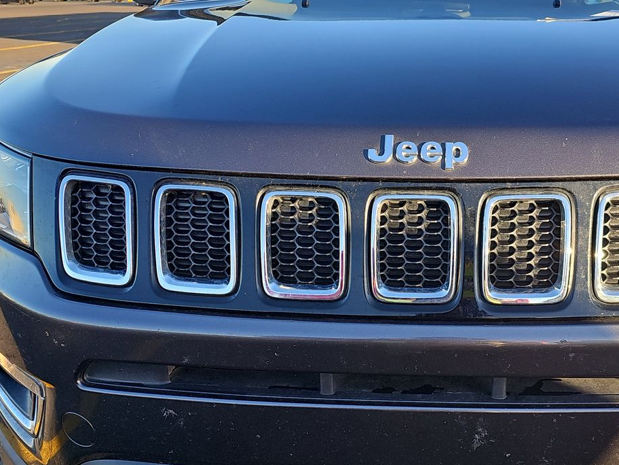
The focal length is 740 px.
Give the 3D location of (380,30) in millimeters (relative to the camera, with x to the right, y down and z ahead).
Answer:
(163, -459, 1687)

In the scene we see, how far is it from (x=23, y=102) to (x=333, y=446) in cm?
94

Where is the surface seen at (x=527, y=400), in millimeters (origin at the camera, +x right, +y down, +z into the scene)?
(362, 279, 1199)

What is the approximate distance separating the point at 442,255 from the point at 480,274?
7 cm

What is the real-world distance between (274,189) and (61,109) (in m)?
0.49

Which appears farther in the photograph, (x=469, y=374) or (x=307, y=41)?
(x=307, y=41)

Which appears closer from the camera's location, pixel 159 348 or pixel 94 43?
pixel 159 348

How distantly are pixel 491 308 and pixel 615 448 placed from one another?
0.32 m

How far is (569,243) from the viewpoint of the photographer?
1179 mm

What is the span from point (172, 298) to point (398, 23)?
34.4 inches

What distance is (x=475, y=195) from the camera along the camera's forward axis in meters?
1.19

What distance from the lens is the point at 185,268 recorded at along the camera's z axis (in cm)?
132

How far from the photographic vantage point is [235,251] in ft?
4.19

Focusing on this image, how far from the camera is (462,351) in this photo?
3.89 feet

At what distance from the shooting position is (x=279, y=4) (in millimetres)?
2143

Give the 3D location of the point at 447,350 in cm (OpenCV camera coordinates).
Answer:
(22, 19, 119)

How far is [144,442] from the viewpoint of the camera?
1343 millimetres

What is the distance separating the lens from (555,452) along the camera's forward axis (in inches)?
47.3

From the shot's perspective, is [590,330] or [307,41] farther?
[307,41]

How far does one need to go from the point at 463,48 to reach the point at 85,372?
97 cm

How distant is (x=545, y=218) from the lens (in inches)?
46.9
